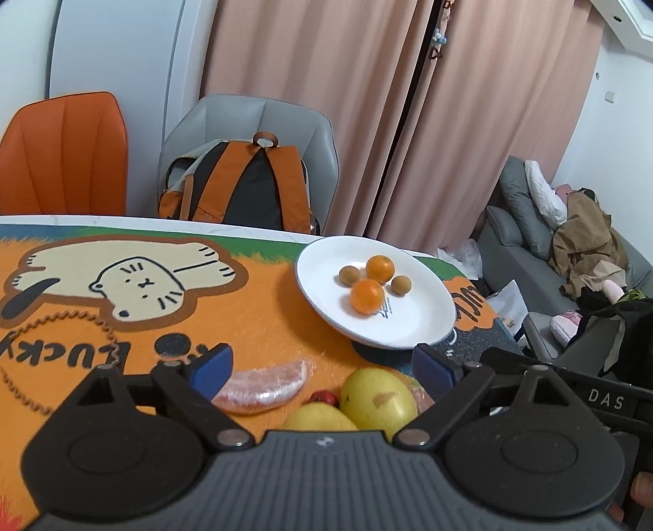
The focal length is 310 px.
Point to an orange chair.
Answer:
(62,151)

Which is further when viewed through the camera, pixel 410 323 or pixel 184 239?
pixel 184 239

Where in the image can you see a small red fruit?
(323, 398)

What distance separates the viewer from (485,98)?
1.38 metres

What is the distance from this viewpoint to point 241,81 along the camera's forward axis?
1.18 meters

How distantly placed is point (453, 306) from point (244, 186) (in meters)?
0.50

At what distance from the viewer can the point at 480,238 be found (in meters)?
1.91

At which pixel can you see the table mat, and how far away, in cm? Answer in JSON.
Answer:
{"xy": [99, 329], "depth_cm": 24.3}

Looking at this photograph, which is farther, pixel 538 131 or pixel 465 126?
pixel 538 131

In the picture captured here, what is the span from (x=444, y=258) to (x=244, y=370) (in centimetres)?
188.0

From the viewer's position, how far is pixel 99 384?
0.07 m

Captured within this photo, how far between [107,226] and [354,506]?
487 millimetres

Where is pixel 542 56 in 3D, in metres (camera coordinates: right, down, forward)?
(1.348, -1.319, 1.220)

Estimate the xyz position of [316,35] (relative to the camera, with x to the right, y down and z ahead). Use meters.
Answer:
(-0.039, -1.032, 1.096)

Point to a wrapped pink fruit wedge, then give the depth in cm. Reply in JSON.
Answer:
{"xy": [261, 390], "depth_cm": 22.7}

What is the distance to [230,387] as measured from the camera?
22.3 cm

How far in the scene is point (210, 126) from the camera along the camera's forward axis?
706 mm

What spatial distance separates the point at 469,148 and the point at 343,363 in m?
1.70

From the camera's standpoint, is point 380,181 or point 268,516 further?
point 380,181

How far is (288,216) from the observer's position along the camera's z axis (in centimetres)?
67.0

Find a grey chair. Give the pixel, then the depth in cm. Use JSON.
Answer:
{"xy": [261, 122], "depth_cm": 76.1}

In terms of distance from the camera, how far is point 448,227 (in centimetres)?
190.7
